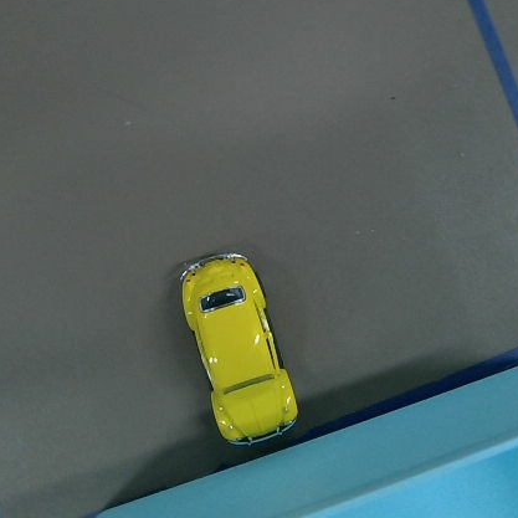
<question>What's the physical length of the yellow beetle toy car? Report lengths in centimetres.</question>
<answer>close to 11.2 centimeters</answer>
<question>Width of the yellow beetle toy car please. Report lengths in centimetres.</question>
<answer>Around 4.3 centimeters, I'd say.</answer>
